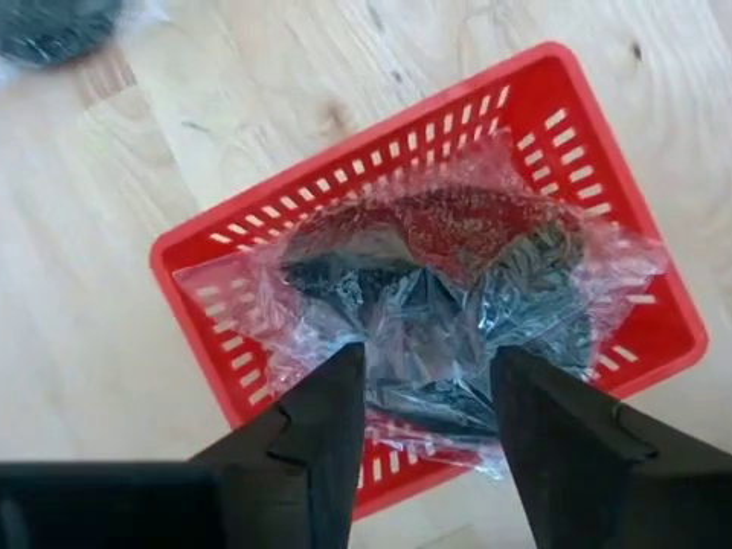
How far is the red plastic basket located at (619, 200) from where the picture was taken?
about 15.4 cm
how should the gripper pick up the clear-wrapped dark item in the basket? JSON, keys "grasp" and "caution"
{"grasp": "close the jaws around the bulkier middle of the package, then lift straight up", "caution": "the loose film is thin and slippery, so don't pull on its edges alone or let it snag on the basket slots"}
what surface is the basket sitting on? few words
light wood surface with visible grain
what depth is the point at (507, 337) at
about 13.8 cm
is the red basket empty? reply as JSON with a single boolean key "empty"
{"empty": false}
Figure out whether the point at (180, 420) or the point at (388, 273) is nearer the camera.
the point at (388, 273)
